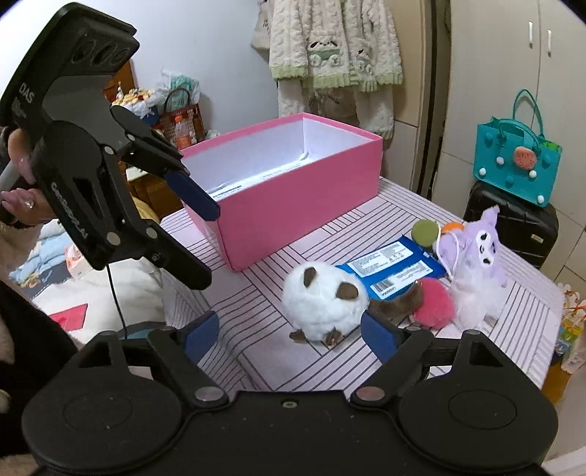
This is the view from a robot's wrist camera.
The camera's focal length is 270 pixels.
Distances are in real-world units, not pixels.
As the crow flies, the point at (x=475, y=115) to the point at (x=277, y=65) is 723 mm.
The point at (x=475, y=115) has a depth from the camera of 715 mm.
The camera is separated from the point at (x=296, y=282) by 245 mm.
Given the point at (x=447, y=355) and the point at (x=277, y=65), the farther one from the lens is the point at (x=277, y=65).
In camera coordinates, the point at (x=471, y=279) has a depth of 244 mm.
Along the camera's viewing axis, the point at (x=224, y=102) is 1280 mm out.
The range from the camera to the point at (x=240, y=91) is 1285 mm.
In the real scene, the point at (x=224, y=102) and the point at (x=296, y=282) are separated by 1379 mm, point to point.
